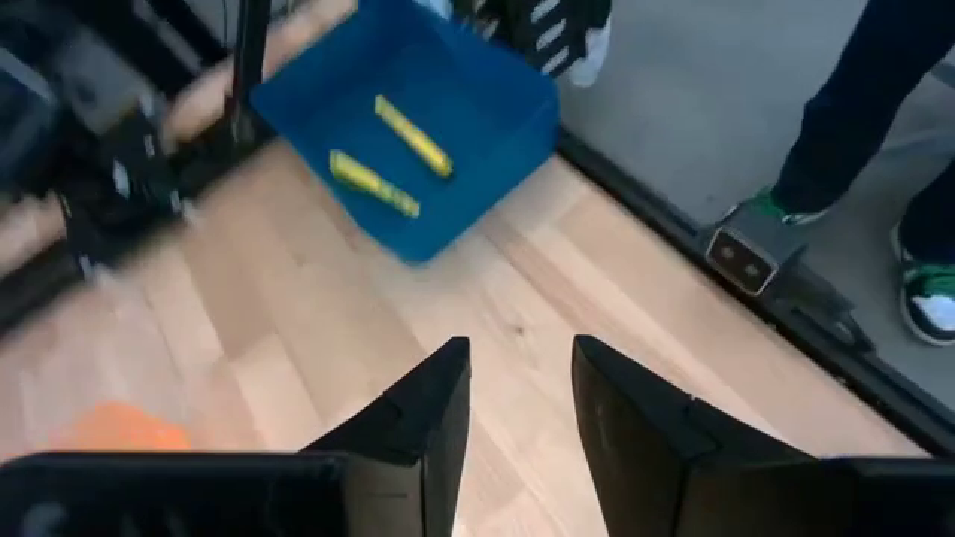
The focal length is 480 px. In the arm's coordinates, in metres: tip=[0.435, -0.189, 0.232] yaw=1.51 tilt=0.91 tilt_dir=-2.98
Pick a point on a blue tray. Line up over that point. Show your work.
Blue tray: at (411, 121)
Where the gripper would land: (600, 481)
Offset right in the picture: about -0.144 m
Offset up in the picture: about 0.335 m
Picture right, in the arm's axes = (cos(yaw), sin(yaw)) = (cos(1.51), sin(1.51)) = (0.061, 0.998)
Picture up, in the arm's axes = (-sin(yaw), cos(yaw)) = (-0.998, 0.061)
Move = offset right * picture right + offset up * picture up = -0.144 * (0.061, 0.998) + 0.335 * (-0.998, 0.061) = (-0.343, -0.123) m
New position = tip + move = (0.435, -0.189) + (-0.343, -0.123) = (0.092, -0.312) m
Distance to move = sqrt((-0.343)^2 + (-0.123)^2) = 0.364 m
Lined up before moving (within 0.02 m)? 0.364 >= 0.02, so no
